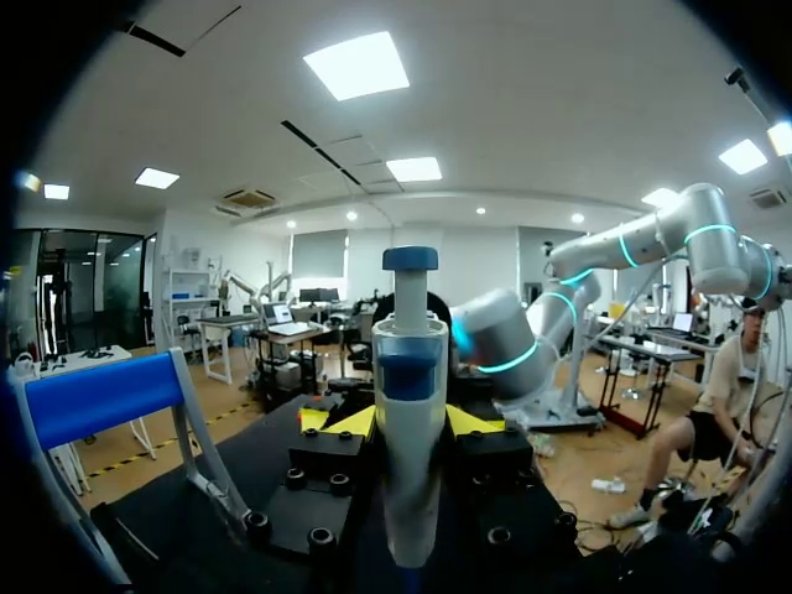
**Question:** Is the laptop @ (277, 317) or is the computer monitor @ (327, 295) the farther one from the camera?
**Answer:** the computer monitor

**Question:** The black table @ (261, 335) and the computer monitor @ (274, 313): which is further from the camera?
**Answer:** the computer monitor

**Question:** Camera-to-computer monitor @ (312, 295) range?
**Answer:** approximately 575.4 centimeters

